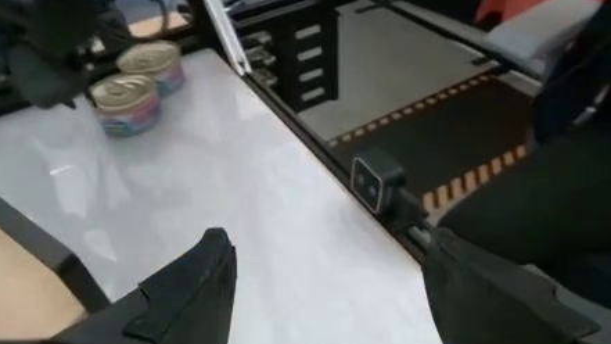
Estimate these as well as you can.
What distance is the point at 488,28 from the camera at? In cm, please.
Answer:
253.7 cm
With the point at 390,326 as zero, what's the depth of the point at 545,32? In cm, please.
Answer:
40.6 cm
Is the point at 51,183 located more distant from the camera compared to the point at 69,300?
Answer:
Yes
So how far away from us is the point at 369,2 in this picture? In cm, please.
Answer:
318.5 cm
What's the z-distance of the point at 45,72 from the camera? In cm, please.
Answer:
40.8 cm
